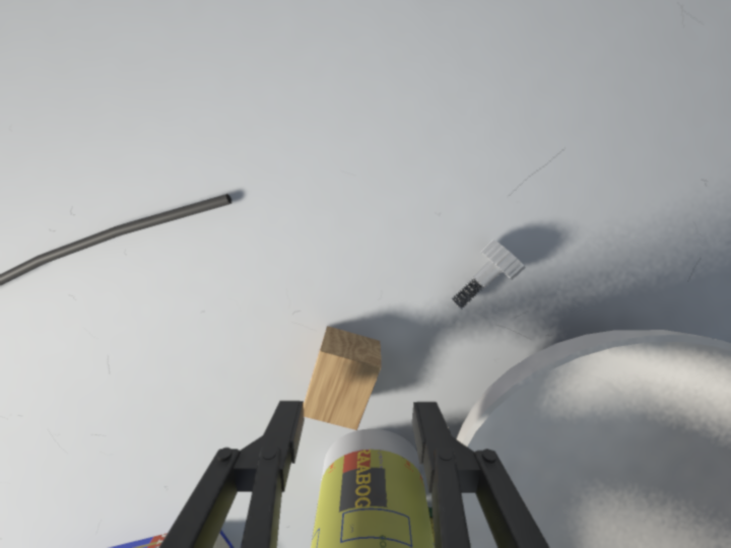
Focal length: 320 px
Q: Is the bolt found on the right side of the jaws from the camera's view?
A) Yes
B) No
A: A)
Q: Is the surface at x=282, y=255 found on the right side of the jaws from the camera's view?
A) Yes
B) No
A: B)
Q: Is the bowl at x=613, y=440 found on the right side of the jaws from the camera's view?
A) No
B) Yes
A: B)
